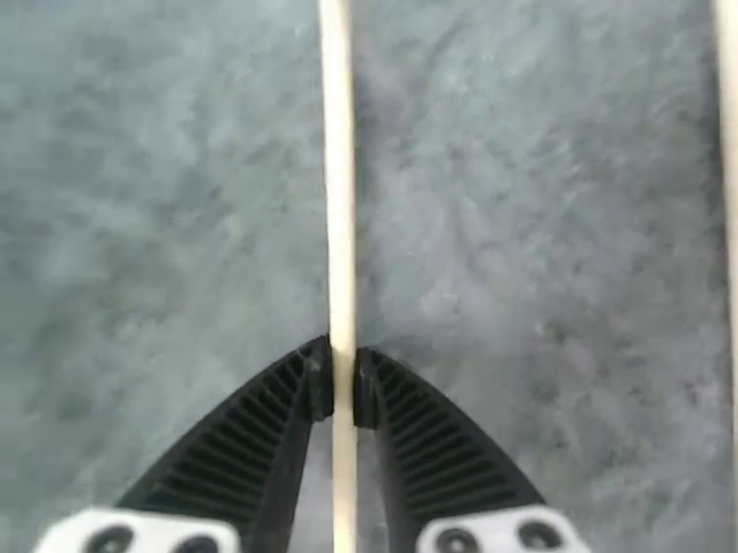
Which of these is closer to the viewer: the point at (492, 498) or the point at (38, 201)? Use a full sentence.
Between the point at (492, 498) and the point at (38, 201), the lens is nearest to the point at (492, 498).

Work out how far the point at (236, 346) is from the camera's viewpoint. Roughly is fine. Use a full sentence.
Looking through the camera, the point at (236, 346) is about 0.14m away.

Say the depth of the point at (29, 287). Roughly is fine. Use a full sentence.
The point at (29, 287) sits 0.13m from the camera.

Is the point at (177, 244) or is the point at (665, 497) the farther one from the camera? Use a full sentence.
Comparing the point at (665, 497) and the point at (177, 244), the more distant object is the point at (665, 497).

